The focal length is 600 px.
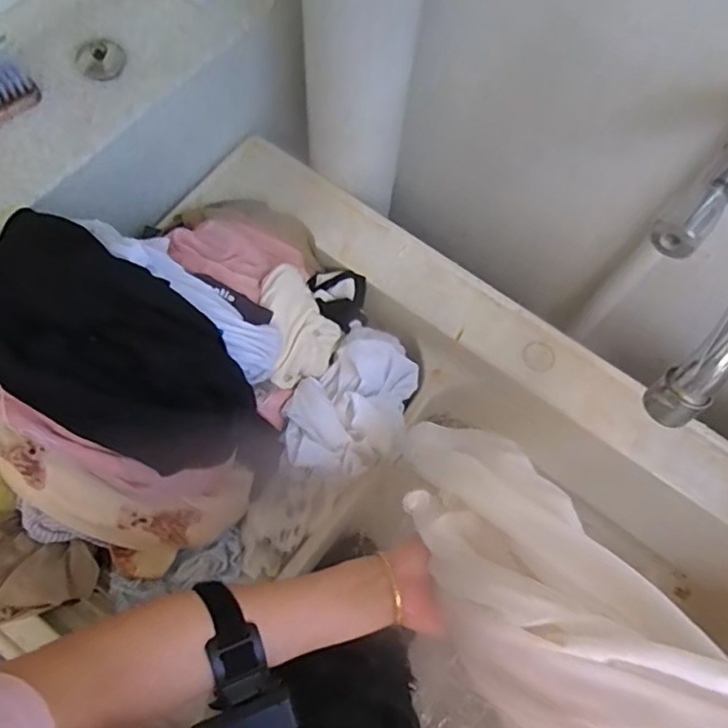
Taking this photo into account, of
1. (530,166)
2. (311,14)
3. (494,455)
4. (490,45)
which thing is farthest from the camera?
(530,166)

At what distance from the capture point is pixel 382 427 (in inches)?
24.64

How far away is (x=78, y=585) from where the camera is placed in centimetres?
52.9

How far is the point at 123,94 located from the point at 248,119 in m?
0.176

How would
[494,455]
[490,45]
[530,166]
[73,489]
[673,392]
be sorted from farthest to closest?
[530,166], [490,45], [73,489], [494,455], [673,392]

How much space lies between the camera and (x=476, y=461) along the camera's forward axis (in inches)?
18.42

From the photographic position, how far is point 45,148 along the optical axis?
0.576 meters

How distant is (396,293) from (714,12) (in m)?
0.363

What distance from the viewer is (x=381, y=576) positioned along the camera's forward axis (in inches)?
17.96

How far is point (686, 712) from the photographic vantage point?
272mm

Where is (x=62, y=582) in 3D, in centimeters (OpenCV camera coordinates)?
(-26.8, 19.5, 51.9)

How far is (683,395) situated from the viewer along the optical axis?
273 millimetres

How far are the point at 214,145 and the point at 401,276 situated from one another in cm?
27.0

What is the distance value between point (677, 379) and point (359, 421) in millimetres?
379

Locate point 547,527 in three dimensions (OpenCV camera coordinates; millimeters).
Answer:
(124, 111, 402)

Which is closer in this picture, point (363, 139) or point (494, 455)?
point (494, 455)

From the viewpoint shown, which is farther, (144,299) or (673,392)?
(144,299)

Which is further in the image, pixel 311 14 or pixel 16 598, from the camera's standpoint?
pixel 311 14

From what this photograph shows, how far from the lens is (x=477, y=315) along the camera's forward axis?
684mm

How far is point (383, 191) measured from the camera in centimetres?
79.3

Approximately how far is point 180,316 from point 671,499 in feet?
1.989

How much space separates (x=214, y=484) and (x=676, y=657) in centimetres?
40.6

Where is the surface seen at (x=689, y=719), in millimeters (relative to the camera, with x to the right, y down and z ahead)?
(150, 164, 270)
